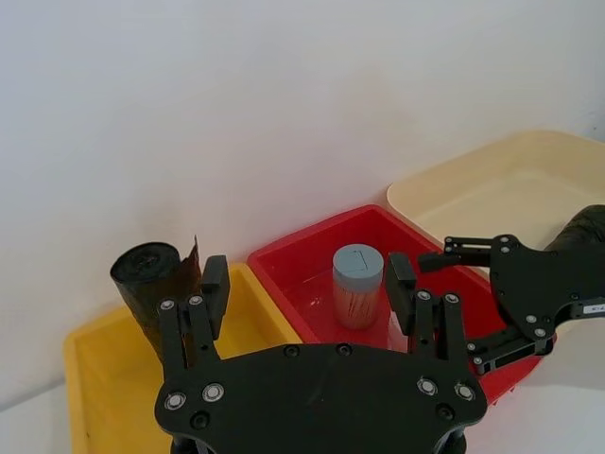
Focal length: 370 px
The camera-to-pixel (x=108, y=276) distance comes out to 35.3 centimeters.
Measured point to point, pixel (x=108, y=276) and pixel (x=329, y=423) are 31.9 centimeters apart.
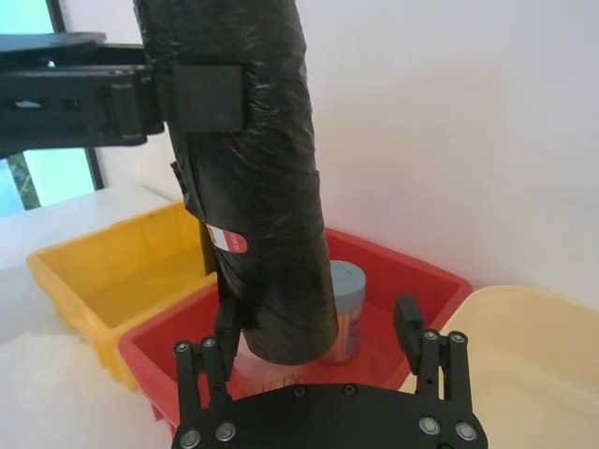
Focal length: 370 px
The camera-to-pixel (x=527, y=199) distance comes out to 29.3 centimeters.
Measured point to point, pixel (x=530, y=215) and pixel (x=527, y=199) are 1.4 centimeters apart.
